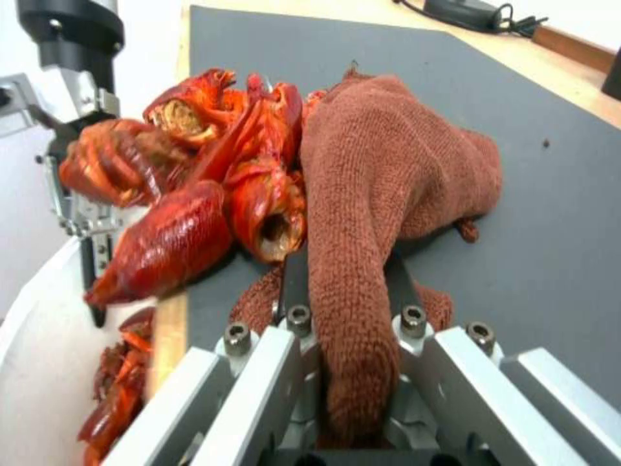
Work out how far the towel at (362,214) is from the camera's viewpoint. 10.0 centimeters
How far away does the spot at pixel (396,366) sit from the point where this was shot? 8.3 centimeters
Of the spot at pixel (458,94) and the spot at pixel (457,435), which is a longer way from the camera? the spot at pixel (458,94)
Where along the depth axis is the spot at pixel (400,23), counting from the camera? 51.3 centimeters
